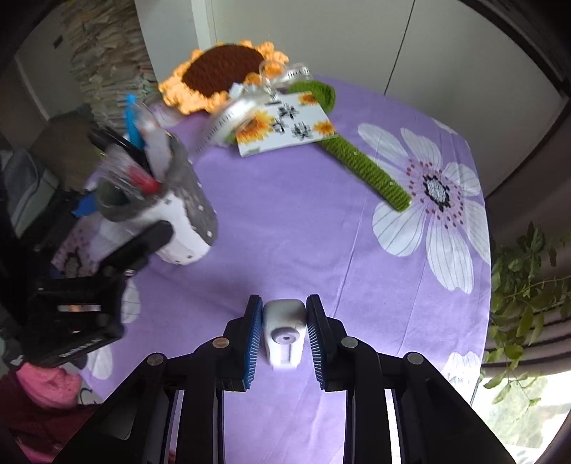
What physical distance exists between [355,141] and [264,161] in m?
0.124

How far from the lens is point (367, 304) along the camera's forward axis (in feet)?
0.587

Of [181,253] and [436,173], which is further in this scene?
[436,173]

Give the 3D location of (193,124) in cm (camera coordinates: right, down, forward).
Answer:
(-13.0, -17.2, 26.4)

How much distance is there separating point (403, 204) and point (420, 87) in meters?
0.485

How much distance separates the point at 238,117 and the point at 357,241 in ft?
0.581

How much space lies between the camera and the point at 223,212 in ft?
0.684

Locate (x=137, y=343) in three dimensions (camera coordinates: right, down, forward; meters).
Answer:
(-0.136, 0.092, 0.158)

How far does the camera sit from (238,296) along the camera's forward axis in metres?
0.179

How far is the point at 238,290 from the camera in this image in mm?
181

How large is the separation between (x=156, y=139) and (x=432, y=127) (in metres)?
0.421

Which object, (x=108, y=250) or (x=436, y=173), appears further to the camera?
(x=436, y=173)

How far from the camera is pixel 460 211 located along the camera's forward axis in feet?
0.729

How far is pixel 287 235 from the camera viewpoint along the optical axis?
0.202 m

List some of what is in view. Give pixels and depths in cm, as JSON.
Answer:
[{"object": "green stem", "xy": [360, 168], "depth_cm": 21.5}]

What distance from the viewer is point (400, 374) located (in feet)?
0.198

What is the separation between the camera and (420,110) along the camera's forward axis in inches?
17.77
